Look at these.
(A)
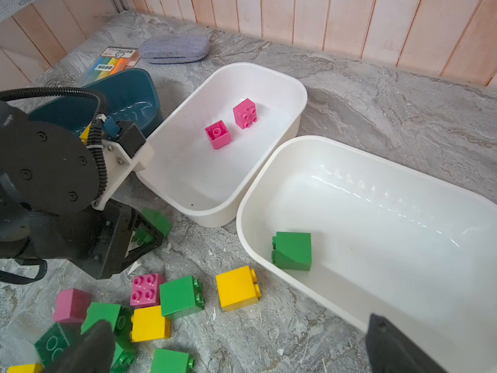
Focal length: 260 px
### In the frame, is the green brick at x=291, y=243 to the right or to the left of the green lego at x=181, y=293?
Right.

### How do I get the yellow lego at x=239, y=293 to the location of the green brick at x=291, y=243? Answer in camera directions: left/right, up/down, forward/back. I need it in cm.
6cm right, 5cm up and 1cm forward.

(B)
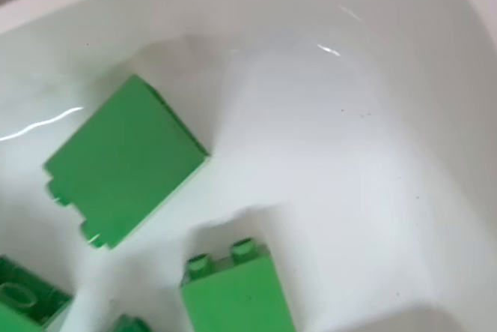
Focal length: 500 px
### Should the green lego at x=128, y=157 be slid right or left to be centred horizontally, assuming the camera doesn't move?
Right.

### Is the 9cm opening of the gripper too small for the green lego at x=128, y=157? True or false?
False.

